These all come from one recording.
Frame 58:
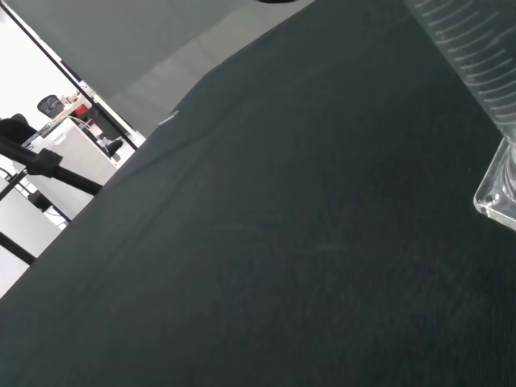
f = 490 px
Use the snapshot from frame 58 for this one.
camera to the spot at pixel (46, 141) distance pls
2474 mm
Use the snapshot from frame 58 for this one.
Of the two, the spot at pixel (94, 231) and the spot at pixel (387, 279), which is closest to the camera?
the spot at pixel (387, 279)
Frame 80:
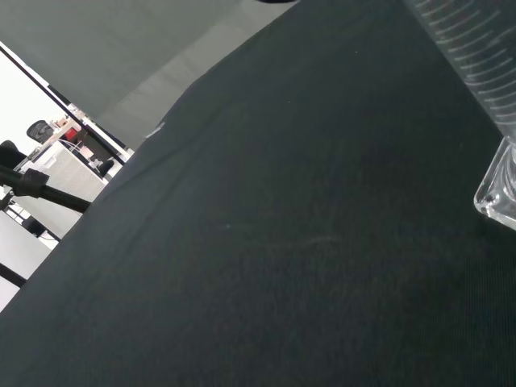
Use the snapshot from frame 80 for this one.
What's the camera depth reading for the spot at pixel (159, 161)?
586 mm
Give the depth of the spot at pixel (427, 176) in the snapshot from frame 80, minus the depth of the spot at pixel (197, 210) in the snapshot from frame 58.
-182 mm
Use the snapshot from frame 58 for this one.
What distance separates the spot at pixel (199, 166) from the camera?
477 mm
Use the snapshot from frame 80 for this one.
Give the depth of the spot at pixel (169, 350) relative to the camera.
240 mm
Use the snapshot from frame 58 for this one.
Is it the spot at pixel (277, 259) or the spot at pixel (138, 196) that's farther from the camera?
the spot at pixel (138, 196)
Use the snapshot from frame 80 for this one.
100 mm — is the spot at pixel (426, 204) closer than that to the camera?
nope
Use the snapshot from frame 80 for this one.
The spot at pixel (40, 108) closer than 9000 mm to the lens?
yep
